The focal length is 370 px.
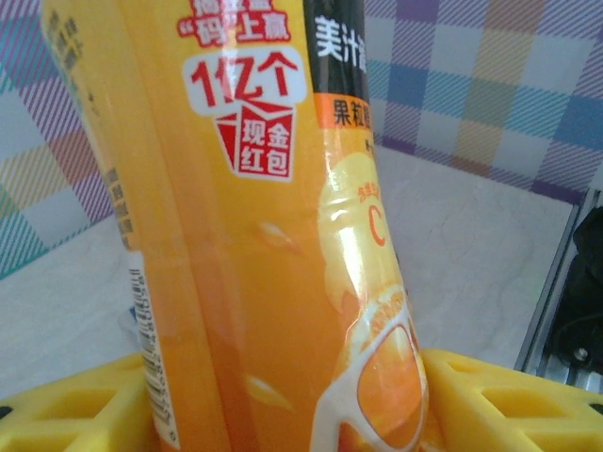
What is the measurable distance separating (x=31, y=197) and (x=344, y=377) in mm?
734

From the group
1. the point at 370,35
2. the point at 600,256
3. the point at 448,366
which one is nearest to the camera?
the point at 448,366

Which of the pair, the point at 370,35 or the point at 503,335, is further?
the point at 370,35

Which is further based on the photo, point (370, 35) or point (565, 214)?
point (370, 35)

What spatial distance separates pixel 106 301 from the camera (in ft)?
1.842

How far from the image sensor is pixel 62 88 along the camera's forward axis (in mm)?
600

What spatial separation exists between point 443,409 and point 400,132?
0.892m

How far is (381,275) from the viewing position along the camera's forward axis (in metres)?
0.063

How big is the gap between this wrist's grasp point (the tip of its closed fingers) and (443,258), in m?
0.548

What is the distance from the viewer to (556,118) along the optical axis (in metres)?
0.676

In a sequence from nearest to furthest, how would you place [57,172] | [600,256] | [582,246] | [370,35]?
[600,256], [582,246], [57,172], [370,35]

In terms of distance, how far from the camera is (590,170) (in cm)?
68.7

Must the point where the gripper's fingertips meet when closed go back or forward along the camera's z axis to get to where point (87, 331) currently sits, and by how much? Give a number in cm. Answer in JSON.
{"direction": "forward", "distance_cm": 42.9}

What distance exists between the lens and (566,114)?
0.662 m

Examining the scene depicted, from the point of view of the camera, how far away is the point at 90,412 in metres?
0.070

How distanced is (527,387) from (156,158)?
7.8 cm

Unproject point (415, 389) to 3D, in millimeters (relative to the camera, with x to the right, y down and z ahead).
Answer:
(21, 29, 65)

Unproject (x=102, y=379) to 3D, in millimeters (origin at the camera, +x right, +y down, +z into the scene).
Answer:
(-38, 30, 72)

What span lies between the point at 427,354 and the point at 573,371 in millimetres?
485

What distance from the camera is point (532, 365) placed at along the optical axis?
1.467ft

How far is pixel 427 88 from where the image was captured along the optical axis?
2.612ft

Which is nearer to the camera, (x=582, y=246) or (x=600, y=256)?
(x=600, y=256)

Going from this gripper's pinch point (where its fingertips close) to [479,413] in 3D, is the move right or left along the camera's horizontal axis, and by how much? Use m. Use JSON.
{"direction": "right", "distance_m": 0.030}

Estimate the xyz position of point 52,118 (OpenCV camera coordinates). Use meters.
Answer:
(-0.403, -0.180, 0.605)

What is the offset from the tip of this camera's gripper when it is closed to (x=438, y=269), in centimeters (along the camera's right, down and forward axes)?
(22.0, 3.1, 47.9)

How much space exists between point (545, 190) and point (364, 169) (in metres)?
0.858

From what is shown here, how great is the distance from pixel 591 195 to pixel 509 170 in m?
0.150
